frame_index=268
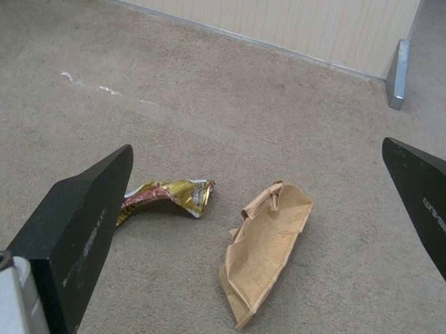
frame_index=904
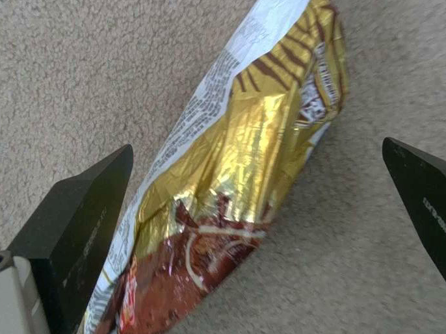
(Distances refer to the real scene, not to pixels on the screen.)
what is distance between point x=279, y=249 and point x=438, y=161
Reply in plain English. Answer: Measured in 3D, the distance from point x=279, y=249 to point x=438, y=161 is 7.4 centimetres.
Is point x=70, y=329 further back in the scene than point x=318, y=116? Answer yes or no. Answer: no
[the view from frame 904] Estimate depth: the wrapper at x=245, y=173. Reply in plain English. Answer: In camera coordinates, the wrapper at x=245, y=173 has a depth of 9.8 centimetres.
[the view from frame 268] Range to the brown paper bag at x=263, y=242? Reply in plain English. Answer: Along the camera's viewing axis, the brown paper bag at x=263, y=242 is 47.5 centimetres out.
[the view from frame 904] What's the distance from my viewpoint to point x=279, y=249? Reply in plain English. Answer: From the lens, point x=279, y=249 is about 15.0 centimetres away.
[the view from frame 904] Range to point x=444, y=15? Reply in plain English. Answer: Relative to the camera, point x=444, y=15 sits at a depth of 14.3 centimetres.
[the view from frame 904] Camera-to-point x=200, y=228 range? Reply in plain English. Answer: From the lens, point x=200, y=228 is about 10.1 centimetres away.
